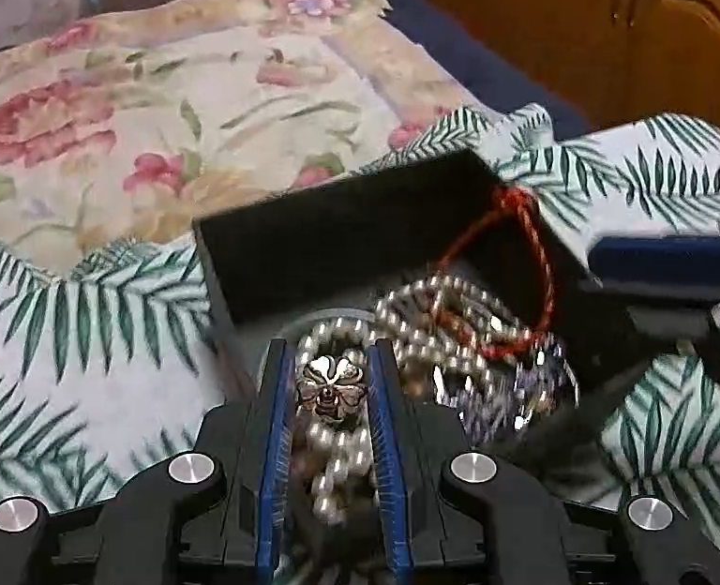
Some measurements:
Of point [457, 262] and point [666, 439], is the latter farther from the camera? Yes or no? No
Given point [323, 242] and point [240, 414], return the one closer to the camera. Point [240, 414]
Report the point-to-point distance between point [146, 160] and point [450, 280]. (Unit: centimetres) 66.9 centimeters
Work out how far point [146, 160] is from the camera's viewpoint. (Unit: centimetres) 78.6 centimeters
